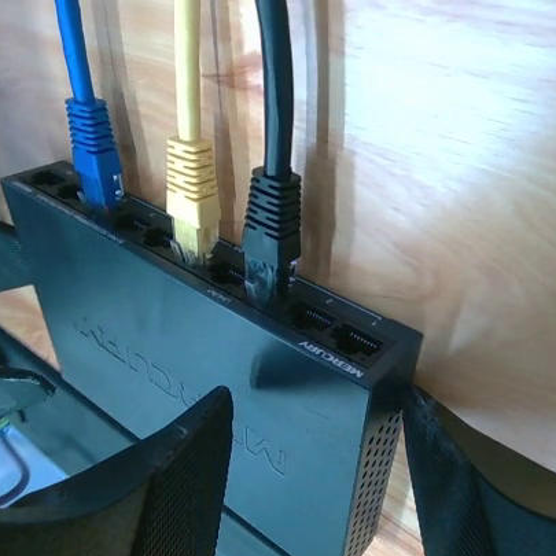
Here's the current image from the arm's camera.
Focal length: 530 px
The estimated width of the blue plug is 13 millimeters.
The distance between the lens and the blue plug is 158 millimeters.
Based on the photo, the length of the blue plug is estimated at 31 millimeters.
